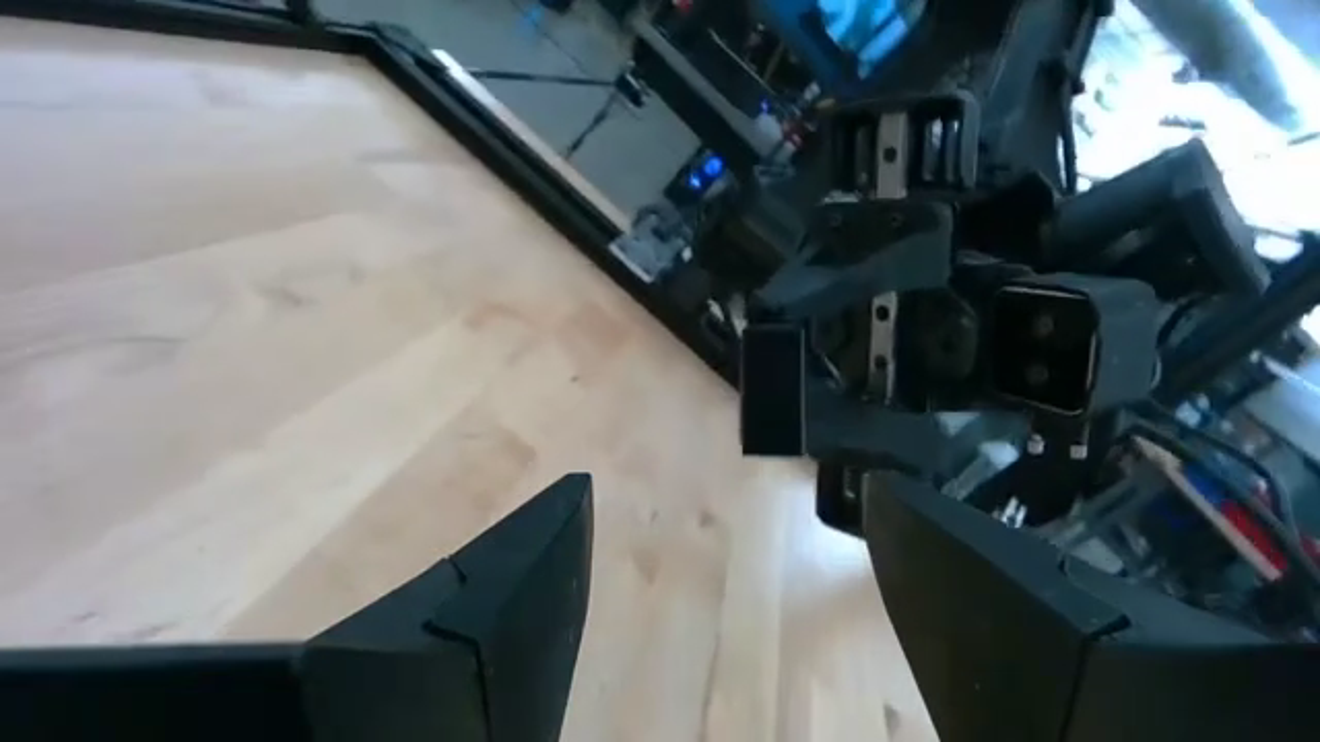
Operator: Quick one: depth of the clock seen at [772, 392]?
Options: 17.2 cm | 41.3 cm | 26.7 cm
Robot: 17.2 cm
Operator: Width of the clock seen at [772, 392] please.
Options: 1.6 cm | 2.7 cm
Robot: 1.6 cm
Operator: Need to know how long the clock seen at [772, 392] is before moving on.
Options: 3.3 cm | 5.7 cm
Robot: 3.3 cm
